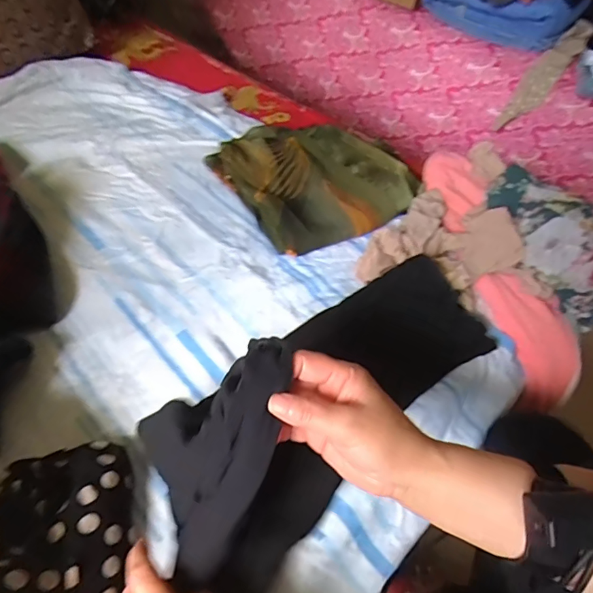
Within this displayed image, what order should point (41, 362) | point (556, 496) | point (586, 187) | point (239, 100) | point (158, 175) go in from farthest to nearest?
1. point (586, 187)
2. point (239, 100)
3. point (158, 175)
4. point (41, 362)
5. point (556, 496)

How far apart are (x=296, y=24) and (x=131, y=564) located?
1440mm

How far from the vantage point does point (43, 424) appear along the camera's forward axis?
48.1 centimetres

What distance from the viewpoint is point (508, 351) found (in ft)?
1.895

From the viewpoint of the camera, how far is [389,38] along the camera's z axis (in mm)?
1212

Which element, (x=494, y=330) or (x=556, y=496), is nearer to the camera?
(x=556, y=496)

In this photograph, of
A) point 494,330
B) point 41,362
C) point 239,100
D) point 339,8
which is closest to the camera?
point 41,362

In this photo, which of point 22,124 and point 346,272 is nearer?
point 346,272

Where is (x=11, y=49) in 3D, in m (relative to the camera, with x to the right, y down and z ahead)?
(-0.530, -0.459, 0.828)

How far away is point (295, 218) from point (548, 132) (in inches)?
29.62

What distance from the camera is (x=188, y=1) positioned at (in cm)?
152.3

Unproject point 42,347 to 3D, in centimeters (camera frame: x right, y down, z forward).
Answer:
(-31.2, 6.3, 54.7)

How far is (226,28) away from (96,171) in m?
1.043

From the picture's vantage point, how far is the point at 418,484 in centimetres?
30.7

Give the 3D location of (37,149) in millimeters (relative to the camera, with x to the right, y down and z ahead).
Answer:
(-430, -243, 739)

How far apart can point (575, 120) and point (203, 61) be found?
84.3 centimetres

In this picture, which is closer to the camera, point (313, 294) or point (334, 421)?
point (334, 421)

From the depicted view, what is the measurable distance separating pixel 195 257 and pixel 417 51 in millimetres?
913

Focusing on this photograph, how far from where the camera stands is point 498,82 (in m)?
1.095

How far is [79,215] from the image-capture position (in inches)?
26.89

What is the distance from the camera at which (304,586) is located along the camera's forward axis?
1.357 feet

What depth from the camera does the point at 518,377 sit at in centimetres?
58.4

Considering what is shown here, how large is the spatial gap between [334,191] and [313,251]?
0.127 metres
